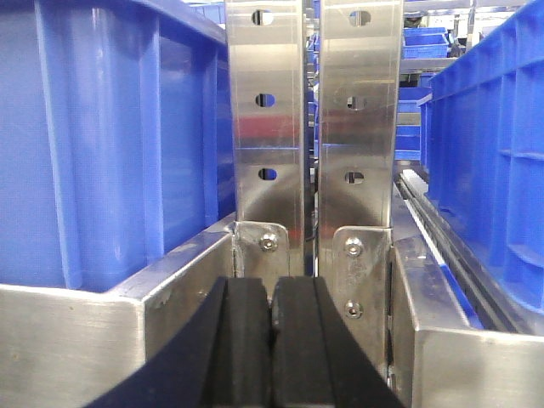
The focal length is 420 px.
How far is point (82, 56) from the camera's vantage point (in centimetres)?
21.1

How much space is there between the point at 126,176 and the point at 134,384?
0.586 feet

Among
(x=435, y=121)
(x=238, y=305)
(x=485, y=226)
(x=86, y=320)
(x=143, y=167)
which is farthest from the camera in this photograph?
(x=435, y=121)

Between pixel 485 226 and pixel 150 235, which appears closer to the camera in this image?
pixel 150 235

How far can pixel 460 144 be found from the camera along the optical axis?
0.408m

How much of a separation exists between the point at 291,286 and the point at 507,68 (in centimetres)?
23.3

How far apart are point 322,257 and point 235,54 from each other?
153 mm

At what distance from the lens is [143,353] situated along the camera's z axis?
7.71 inches

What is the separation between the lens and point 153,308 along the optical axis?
200 mm

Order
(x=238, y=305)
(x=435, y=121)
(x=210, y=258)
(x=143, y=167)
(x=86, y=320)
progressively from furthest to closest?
(x=435, y=121) > (x=210, y=258) > (x=143, y=167) > (x=86, y=320) > (x=238, y=305)

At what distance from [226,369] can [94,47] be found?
0.181 meters

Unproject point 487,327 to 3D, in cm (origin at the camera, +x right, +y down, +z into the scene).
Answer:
(15.6, 10.0, 29.5)

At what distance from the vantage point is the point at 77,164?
0.744 ft

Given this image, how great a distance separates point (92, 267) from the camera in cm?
23.5

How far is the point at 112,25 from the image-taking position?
0.210 metres

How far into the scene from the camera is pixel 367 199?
0.287 m

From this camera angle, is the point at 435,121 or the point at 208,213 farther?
the point at 435,121

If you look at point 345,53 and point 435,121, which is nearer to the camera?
point 345,53

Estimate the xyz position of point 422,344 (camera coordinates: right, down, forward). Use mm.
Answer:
(64, 65, 171)

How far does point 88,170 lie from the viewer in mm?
226

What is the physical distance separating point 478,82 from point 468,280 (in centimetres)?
15.9

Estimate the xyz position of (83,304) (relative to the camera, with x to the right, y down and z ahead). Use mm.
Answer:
(-83, 56, 195)

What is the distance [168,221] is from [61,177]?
0.231 feet
